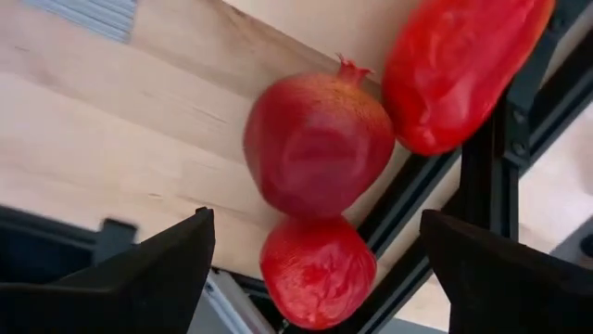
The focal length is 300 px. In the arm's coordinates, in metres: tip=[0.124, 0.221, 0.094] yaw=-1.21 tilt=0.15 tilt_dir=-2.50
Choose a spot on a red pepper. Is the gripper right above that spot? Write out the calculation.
Red pepper: pixel (464, 69)
Spot straight below the gripper: (312, 162)
Gap right in the image ≈ 0.076 m
Gap up in the image ≈ 0.042 m
Image right, in the arm's axes = (cos(yaw), sin(yaw)) = (cos(-1.21), sin(-1.21)) = (0.353, -0.936)
Image up, in the arm's axes = (-sin(yaw), cos(yaw)) = (0.936, 0.353)
Move = gap right × image right + gap up × image up = 0.076 × (0.353, -0.936) + 0.042 × (0.936, 0.353) = (0.066, -0.056) m
Target = tip + move = (0.124, 0.221) + (0.066, -0.056) = (0.190, 0.165) m
Distance to move = √(0.066² + (-0.056)²) = 0.087 m
Lined up (within 0.02 m)? 0.087 ≥ 0.02, so no
